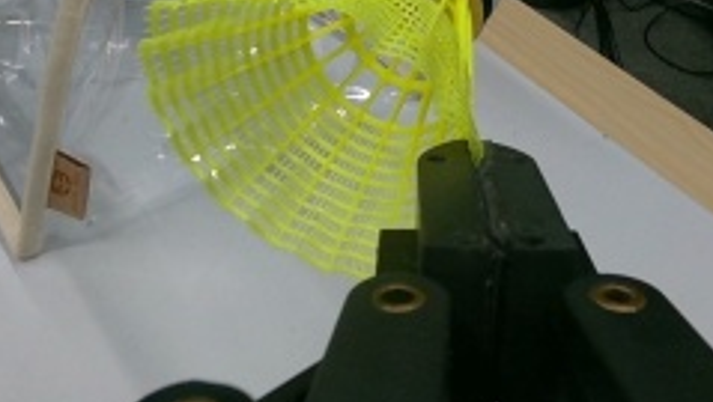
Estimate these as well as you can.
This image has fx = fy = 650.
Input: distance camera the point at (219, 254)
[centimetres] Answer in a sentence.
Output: The camera sees the point at (219, 254) at a depth of 33.1 cm.
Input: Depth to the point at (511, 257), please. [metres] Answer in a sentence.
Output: Measured from the camera, the point at (511, 257) is 0.077 m away.
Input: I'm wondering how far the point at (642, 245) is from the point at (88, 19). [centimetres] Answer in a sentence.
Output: Between the point at (88, 19) and the point at (642, 245), the distance is 29.4 cm.
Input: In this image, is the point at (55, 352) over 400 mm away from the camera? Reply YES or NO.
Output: NO
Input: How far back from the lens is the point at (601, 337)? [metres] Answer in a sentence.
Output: From the lens, the point at (601, 337) is about 0.065 m away.
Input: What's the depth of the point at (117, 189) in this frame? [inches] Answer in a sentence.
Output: The estimated depth of the point at (117, 189) from the camera is 14.0 in.
